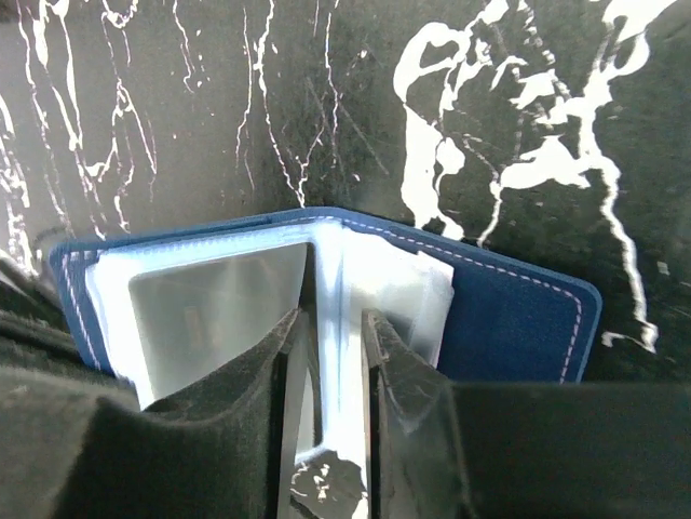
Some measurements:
Find how much deeper the spot at (134, 157) is than the spot at (475, 367) in this image. In cm, please.
8.2 cm
Give the depth of the spot at (667, 247) relative to the camera. In cm, please.
9.4 cm
Need depth of the spot at (678, 121) from the camera. In cm, please.
8.6 cm
Which is nearer to us in this shot, the spot at (633, 54) or the spot at (136, 39)?
the spot at (633, 54)
distance camera the spot at (396, 84)
In cm, please.
12.1 cm
